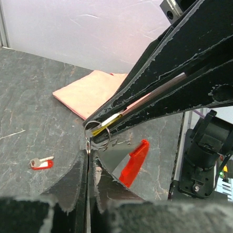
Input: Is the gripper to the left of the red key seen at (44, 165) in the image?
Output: Nope.
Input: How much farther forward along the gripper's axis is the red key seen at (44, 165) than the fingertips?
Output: 173 mm.
